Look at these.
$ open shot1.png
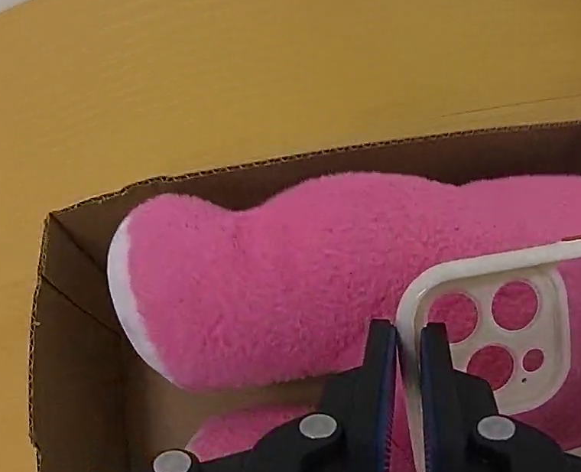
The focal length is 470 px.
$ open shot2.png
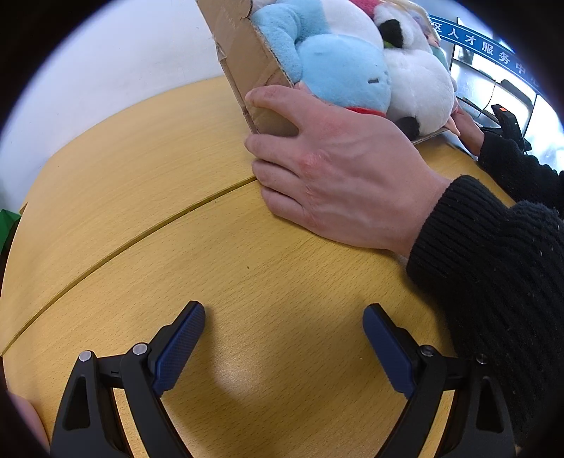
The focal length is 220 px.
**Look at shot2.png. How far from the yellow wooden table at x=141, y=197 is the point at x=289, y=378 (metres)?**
0.21 m

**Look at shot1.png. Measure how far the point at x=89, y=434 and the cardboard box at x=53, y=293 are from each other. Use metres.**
0.07 m

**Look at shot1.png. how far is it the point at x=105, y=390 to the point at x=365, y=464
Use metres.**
0.20 m

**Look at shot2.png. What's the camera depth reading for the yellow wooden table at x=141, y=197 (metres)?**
0.19 m

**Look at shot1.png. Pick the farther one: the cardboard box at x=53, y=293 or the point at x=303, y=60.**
the point at x=303, y=60

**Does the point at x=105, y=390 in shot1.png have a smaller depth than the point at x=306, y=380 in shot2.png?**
no

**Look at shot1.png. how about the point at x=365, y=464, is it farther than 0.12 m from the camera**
no

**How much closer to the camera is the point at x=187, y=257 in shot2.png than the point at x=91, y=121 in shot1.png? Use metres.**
0.20 m

